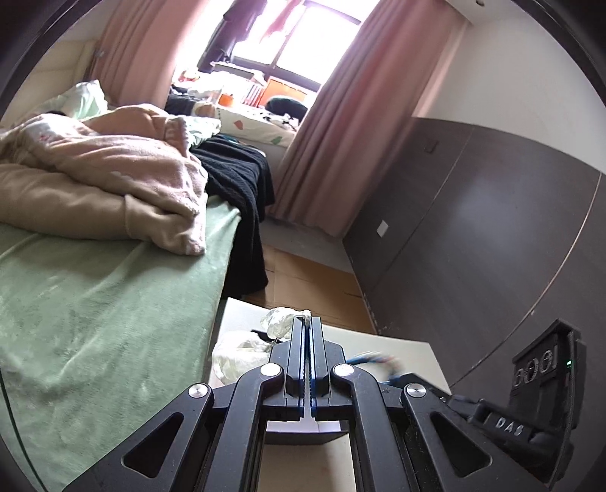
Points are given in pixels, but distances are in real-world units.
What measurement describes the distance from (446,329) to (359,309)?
56.0cm

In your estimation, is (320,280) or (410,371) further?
(320,280)

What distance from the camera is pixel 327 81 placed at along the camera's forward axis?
3.668ft

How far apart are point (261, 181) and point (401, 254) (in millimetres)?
808

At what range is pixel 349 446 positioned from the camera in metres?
0.218

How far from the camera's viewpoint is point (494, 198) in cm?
67.8

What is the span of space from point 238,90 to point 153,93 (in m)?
0.929

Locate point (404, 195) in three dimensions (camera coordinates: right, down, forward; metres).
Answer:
(0.601, -0.410, 1.273)

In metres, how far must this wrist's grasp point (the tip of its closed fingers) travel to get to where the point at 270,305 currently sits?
0.902

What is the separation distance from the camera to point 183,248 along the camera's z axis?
359 millimetres

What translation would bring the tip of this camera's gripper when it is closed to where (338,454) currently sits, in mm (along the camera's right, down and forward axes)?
(40, 192, 74)

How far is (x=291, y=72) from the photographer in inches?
71.69

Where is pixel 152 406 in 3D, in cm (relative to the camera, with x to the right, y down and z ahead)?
(-15.7, 14.7, 16.7)

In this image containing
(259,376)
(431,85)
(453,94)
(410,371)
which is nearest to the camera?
(259,376)

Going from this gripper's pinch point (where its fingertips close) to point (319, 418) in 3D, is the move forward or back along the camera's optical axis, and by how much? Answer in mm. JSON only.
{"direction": "back", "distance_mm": 63}

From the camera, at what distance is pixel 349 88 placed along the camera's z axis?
1.156 meters

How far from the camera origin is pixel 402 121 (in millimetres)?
1300

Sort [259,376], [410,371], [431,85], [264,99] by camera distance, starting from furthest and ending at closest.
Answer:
[264,99]
[431,85]
[410,371]
[259,376]

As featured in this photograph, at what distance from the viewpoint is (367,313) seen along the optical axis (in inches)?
49.91

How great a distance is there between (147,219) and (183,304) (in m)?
0.152

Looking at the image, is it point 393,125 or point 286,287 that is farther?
point 393,125

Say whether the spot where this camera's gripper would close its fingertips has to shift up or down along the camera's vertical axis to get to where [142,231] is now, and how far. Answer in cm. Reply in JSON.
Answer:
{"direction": "up", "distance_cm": 8.5}

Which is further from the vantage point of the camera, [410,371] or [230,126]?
[230,126]

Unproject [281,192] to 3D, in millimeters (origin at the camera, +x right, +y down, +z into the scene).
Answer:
(-160, -483, 1547)

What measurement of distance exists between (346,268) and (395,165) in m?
0.808

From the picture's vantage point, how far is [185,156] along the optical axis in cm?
47.7

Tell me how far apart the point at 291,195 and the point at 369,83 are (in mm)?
972
